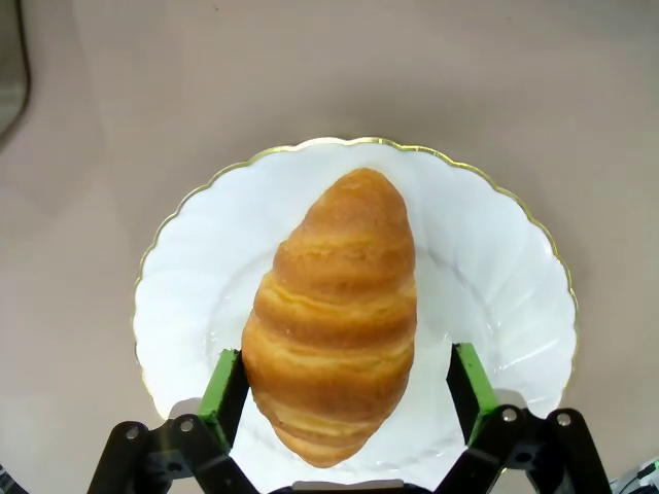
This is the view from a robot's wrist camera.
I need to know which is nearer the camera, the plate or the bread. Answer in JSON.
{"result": "bread"}
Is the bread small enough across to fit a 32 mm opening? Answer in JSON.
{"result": false}
